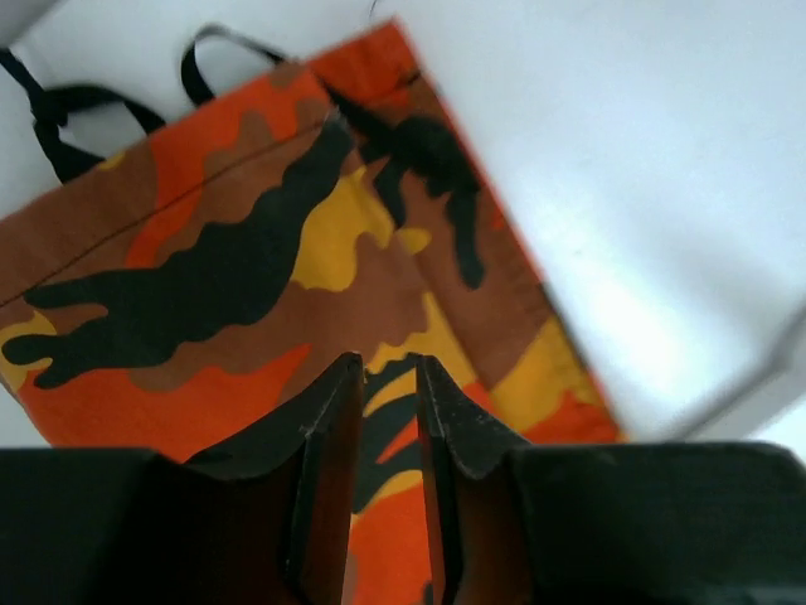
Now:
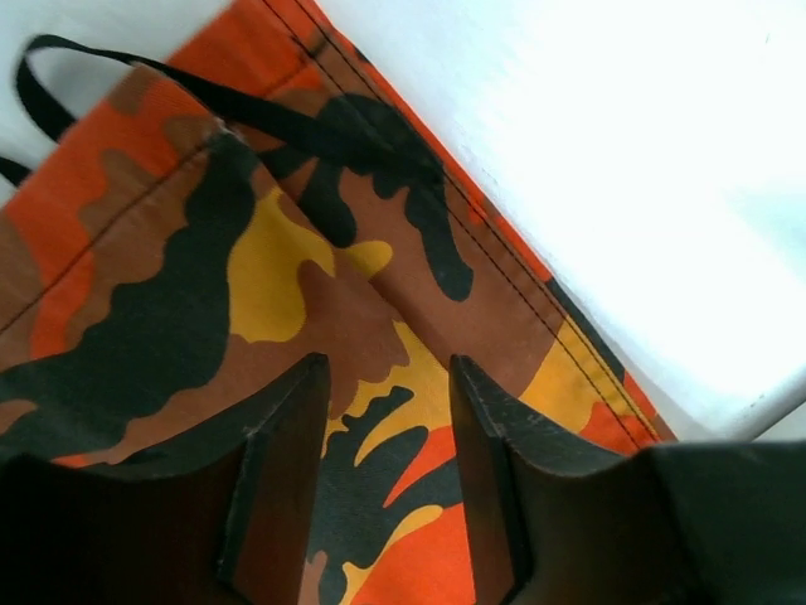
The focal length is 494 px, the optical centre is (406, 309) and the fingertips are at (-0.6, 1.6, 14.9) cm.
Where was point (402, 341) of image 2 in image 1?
[424, 311]
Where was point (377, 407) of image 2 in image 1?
[390, 369]
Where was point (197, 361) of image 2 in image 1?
[254, 300]
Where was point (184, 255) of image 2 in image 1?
[270, 209]
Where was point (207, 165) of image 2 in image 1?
[315, 140]
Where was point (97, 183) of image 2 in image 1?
[232, 134]
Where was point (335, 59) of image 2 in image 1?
[421, 89]
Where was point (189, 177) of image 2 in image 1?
[300, 145]
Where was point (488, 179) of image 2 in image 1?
[508, 199]
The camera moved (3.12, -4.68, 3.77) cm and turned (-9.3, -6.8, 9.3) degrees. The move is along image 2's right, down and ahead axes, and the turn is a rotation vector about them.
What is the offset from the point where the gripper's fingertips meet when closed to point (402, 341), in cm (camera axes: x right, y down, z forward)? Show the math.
Same point in image 1: (424, 311)
Lens distortion: small
With the camera's turn undone = (424, 311) rotated by (9.3, 6.8, -9.3) degrees = (477, 222)
Disparity in y = 222 - 341 = -119 px
Pixels from centre = 222 - 309 = -87 px
Depth = (focal length * move down - pixels from centre * move ahead) / disparity = (494 * (-4.68) - (-87) * 3.77) / (-119) = (-2311.92 - (-327.99)) / (-119) = -1983.93 / (-119) = 16.7 cm
Right of the camera = (x - centre x) * depth / focal length = (402 - 406) * 16.7 / 494 = -0.1 cm
Down from the camera = (y - centre y) * depth / focal length = (341 - 309) * 16.7 / 494 = 1.1 cm
From the fingertips = (right, down, depth) - fingertips = (-0.1, 1.1, 16.7) - (-0.6, 1.6, 14.9) = (0.5, -0.5, 1.8) cm
Is that point where the fingertips would close? maybe
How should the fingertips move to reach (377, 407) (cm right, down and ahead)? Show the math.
Same point in image 1: (390, 369)
Lens distortion: small
With the camera's turn undone = (390, 369) rotated by (9.3, 6.8, -9.3) degrees = (452, 286)
Disparity in y = 286 - 407 = -121 px
Pixels from centre = 286 - 309 = -23 px
Depth = (focal length * move down - pixels from centre * move ahead) / disparity = (494 * (-4.68) - (-23) * 3.77) / (-121) = (-2311.92 - (-86.71)) / (-121) = -2225.21 / (-121) = 18.4 cm
Right of the camera = (x - centre x) * depth / focal length = (377 - 406) * 18.4 / 494 = -1.1 cm
Down from the camera = (y - centre y) * depth / focal length = (407 - 309) * 18.4 / 494 = 3.7 cm
From the fingertips = (right, down, depth) - fingertips = (-1.1, 3.7, 18.4) - (-0.6, 1.6, 14.9) = (-0.5, 2.1, 3.5) cm
Is that point where the fingertips would close? no
